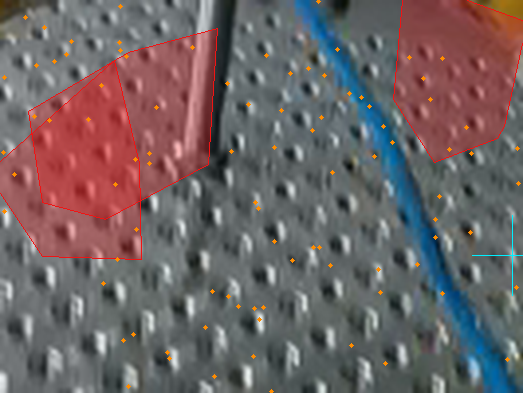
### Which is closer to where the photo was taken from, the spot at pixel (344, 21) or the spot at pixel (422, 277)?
The spot at pixel (422, 277) is the nearer one.

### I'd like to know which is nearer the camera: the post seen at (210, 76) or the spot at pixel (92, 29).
The post seen at (210, 76), I think.

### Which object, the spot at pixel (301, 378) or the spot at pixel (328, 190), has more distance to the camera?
The spot at pixel (328, 190) is the more distant one.

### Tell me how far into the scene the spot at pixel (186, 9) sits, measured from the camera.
About 45.9 cm from the camera.

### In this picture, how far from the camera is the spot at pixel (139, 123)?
It's about 39.7 cm away.

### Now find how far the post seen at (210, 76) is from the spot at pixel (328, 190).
Around 5.4 cm, point to point.

